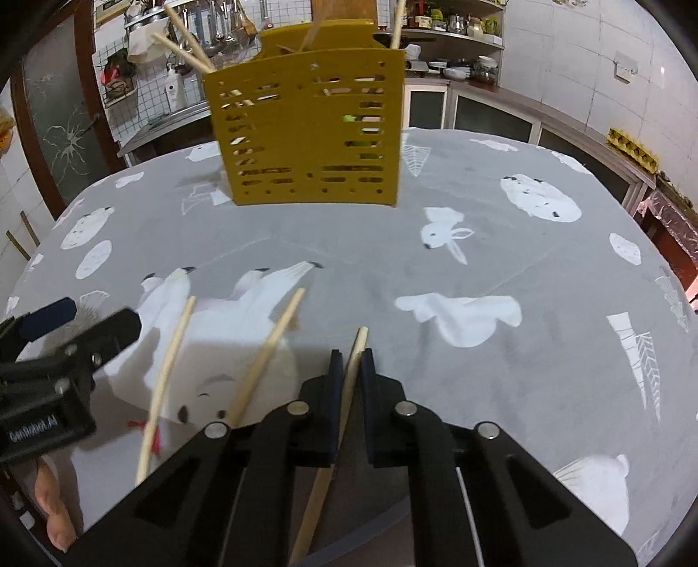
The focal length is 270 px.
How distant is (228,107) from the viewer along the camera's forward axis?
157 millimetres

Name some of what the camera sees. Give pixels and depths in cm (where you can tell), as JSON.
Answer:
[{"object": "yellow perforated holder", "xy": [306, 131], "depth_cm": 17.5}, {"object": "grey printed tablecloth", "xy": [524, 244], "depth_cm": 17.9}, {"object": "chopstick", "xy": [345, 393]}]

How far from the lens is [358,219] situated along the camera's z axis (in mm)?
201

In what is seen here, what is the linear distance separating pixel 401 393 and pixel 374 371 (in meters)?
0.017

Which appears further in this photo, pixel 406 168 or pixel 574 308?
pixel 406 168

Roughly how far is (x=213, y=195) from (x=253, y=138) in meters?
0.091

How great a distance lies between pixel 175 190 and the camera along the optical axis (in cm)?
26.0

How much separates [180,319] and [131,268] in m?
0.100

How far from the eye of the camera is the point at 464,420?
10.5 centimetres

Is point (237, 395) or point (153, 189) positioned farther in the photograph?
point (153, 189)

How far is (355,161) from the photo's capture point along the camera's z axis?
19.1 cm

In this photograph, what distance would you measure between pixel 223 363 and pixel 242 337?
1.8 cm

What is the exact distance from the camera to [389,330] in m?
0.139

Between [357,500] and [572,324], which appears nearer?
[357,500]

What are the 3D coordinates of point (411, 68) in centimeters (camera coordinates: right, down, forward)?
(29.1, -104.1, 94.8)

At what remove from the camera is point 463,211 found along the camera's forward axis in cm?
20.5

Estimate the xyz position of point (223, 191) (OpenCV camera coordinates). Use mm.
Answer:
(-130, -98, 243)

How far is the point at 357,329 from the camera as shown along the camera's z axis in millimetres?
140
